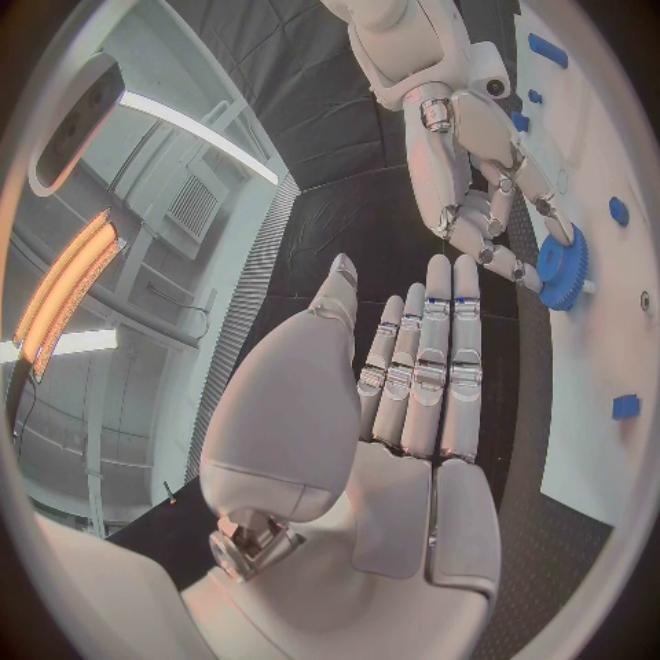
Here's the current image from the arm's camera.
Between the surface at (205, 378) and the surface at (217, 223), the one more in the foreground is the surface at (205, 378).
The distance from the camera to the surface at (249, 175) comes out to 2.01 m.
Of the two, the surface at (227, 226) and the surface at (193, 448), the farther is the surface at (227, 226).
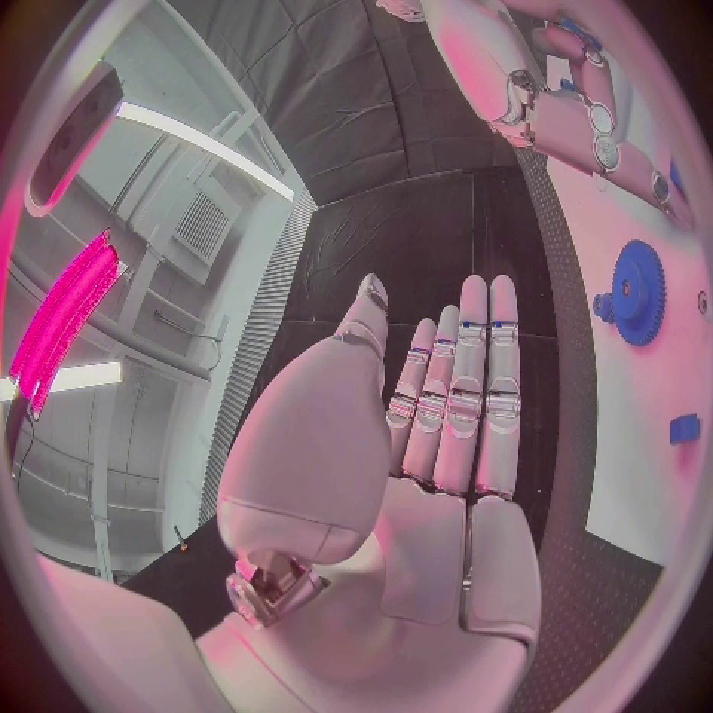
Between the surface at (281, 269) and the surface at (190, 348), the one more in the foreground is the surface at (281, 269).
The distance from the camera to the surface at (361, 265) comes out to 0.94 m.
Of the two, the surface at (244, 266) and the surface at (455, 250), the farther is the surface at (244, 266).
